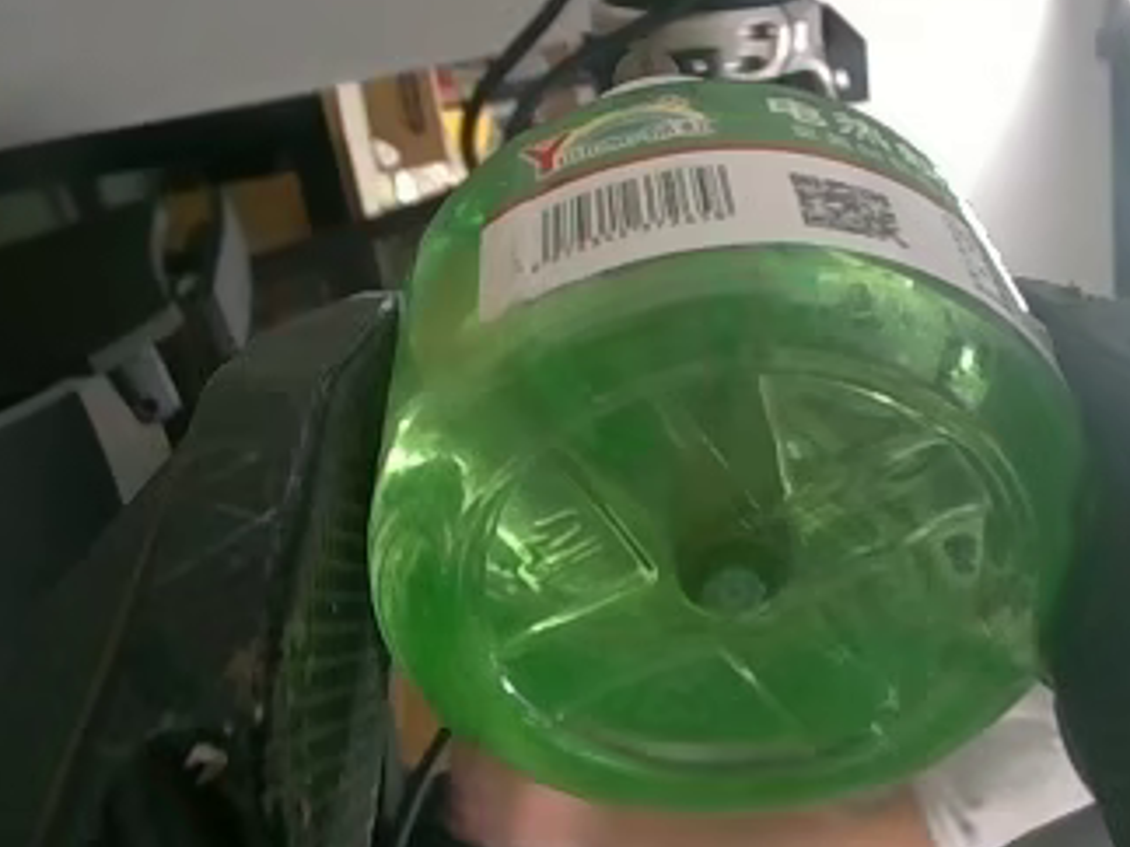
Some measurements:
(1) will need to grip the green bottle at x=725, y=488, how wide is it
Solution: Just about 3.8 cm.
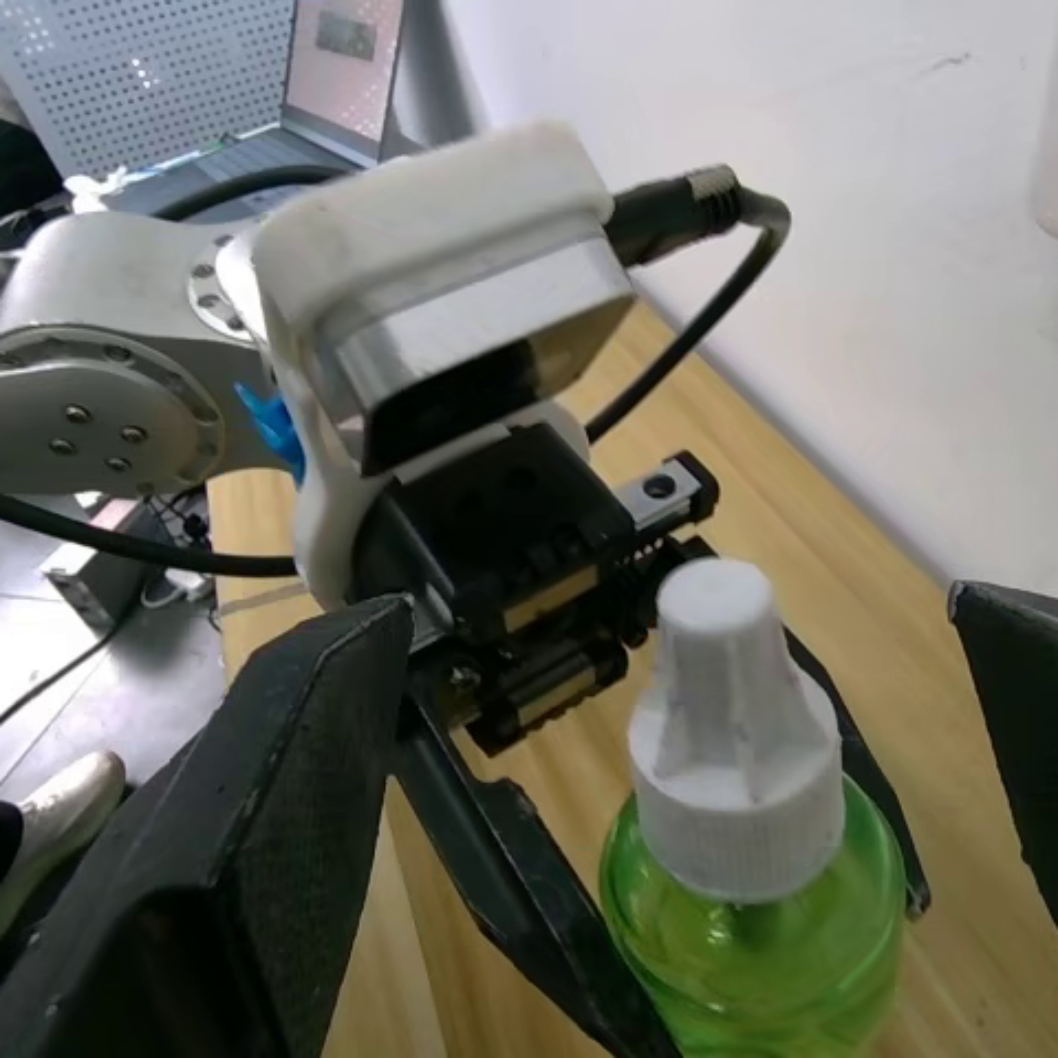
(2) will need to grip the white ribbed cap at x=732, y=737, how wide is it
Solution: Just about 2.6 cm.
